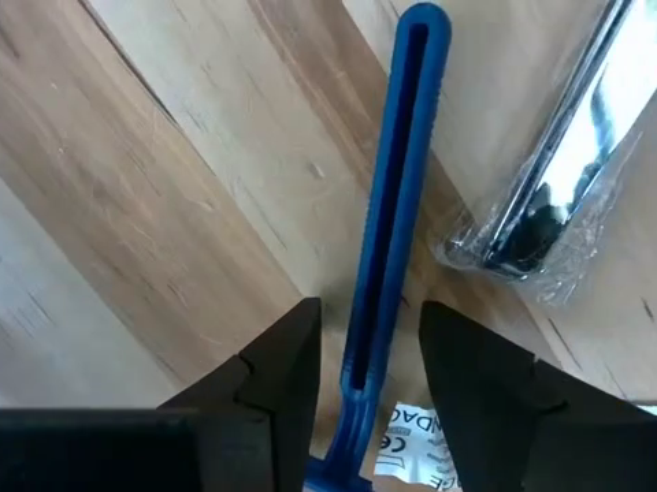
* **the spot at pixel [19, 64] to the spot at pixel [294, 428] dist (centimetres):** 9.1
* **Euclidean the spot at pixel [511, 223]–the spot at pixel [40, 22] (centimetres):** 10.4
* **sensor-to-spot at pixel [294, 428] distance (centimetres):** 7.2
